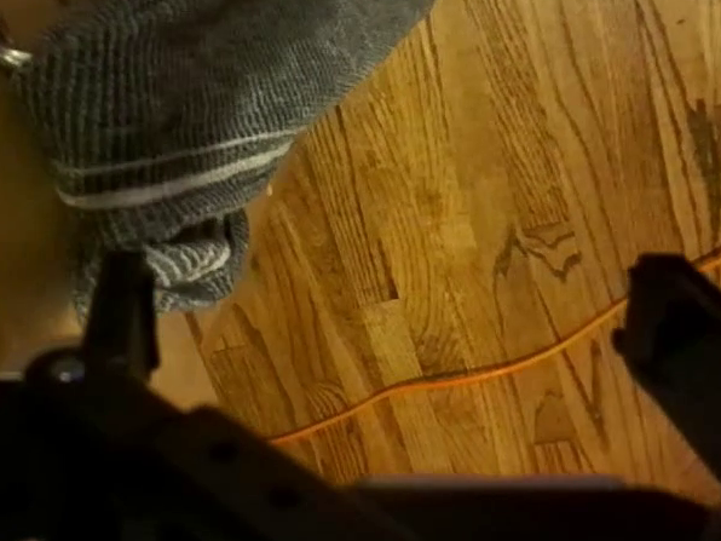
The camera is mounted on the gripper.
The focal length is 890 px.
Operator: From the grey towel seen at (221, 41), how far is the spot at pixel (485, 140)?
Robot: About 799 millimeters
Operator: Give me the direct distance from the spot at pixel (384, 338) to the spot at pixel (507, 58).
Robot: About 408 millimeters
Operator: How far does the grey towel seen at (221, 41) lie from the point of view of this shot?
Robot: About 327 millimeters
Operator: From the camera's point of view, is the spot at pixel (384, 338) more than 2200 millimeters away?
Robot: No
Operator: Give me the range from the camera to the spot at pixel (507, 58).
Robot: About 1052 millimeters
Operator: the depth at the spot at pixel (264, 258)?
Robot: About 1192 millimeters
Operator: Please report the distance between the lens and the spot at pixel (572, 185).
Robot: About 1114 millimeters
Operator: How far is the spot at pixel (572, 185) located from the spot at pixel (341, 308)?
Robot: About 334 millimeters
